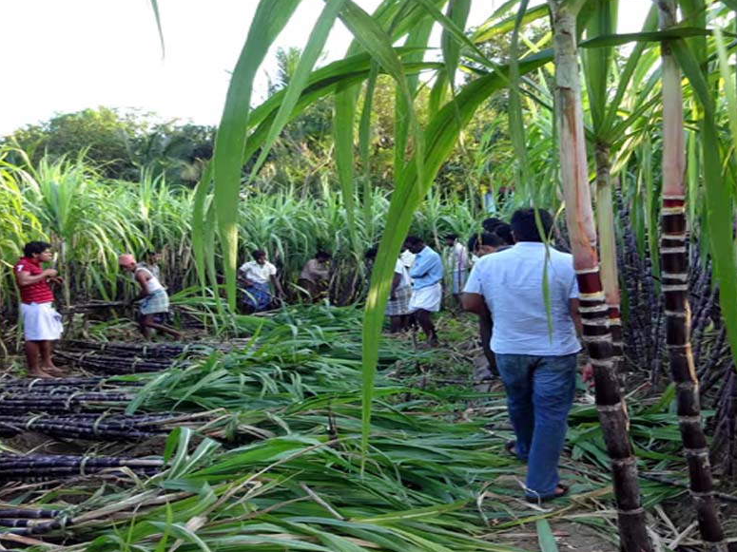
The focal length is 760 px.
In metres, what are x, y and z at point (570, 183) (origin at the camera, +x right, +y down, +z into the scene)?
(0.28, -0.13, 1.08)

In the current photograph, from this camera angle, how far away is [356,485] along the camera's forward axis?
2493 mm

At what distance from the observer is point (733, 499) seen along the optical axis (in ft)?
8.00

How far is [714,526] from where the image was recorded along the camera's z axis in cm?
138

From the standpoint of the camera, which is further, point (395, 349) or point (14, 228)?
point (395, 349)

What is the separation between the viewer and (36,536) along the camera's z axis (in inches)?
79.4

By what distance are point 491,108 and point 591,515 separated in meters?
7.04

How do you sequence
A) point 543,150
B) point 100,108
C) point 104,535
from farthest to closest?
point 100,108
point 543,150
point 104,535

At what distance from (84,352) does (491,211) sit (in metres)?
4.02

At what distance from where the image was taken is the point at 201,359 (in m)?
5.17

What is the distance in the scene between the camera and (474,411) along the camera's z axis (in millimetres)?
4079

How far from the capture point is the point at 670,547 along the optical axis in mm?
2311

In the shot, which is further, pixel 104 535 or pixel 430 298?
pixel 430 298

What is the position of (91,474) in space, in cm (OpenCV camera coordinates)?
(-101, 73, 267)

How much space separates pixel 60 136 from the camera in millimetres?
23109

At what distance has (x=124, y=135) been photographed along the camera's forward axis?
21.7 m

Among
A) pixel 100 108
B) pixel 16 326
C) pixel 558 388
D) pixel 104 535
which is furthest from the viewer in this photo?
pixel 100 108

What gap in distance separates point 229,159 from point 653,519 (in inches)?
91.6

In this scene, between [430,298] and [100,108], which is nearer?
[430,298]

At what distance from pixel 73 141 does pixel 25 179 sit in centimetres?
1847

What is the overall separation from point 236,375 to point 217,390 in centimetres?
21

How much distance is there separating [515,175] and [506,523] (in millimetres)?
2006

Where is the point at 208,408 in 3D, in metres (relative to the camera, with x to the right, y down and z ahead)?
(-0.81, 0.67, 3.79)
